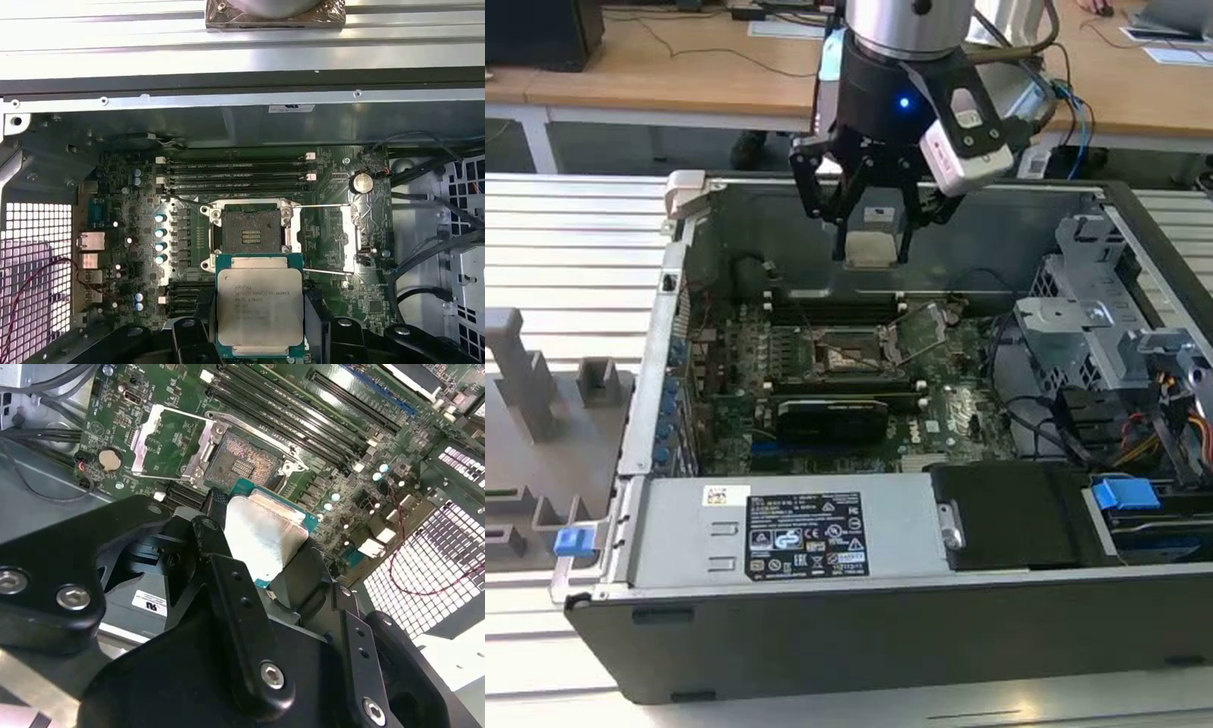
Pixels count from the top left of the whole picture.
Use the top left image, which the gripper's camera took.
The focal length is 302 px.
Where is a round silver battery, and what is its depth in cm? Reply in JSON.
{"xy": [363, 182], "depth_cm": 30.0}
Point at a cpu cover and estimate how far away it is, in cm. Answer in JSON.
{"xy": [352, 227], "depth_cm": 30.3}
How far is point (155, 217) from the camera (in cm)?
30.0
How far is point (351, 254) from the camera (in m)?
0.300
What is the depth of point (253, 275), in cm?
15.2
